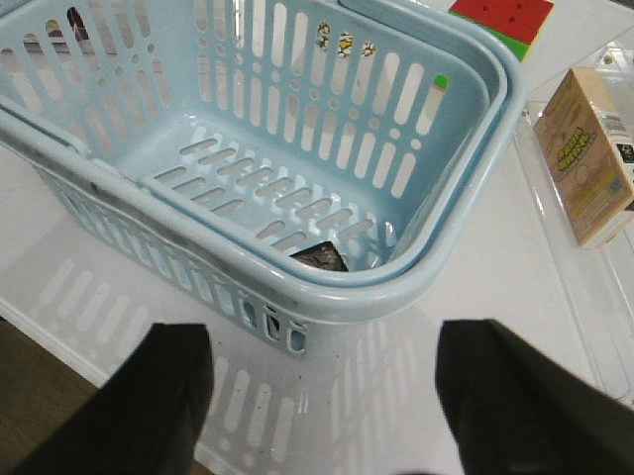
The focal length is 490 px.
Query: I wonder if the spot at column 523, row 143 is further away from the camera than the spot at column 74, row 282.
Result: yes
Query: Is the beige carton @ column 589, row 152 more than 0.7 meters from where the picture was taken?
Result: no
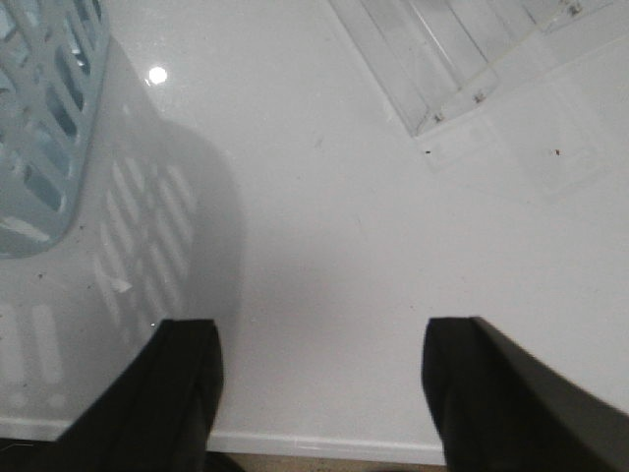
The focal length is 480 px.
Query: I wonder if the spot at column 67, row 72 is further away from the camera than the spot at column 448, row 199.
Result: no
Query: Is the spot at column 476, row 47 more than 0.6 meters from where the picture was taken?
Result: no
